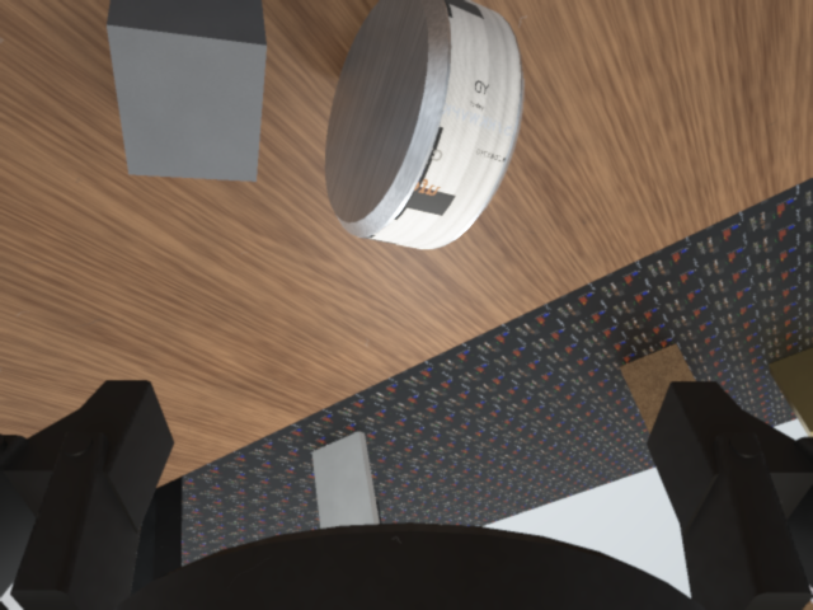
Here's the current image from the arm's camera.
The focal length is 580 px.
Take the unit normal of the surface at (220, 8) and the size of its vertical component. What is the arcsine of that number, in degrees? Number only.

0

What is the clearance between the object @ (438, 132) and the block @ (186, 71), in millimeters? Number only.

25

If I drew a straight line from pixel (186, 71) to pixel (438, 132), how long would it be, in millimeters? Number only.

86

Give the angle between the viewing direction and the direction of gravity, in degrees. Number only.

57

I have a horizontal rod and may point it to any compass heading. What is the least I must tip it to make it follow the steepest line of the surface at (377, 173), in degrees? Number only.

90

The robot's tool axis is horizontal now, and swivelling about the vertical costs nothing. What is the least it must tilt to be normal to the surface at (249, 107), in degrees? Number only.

90

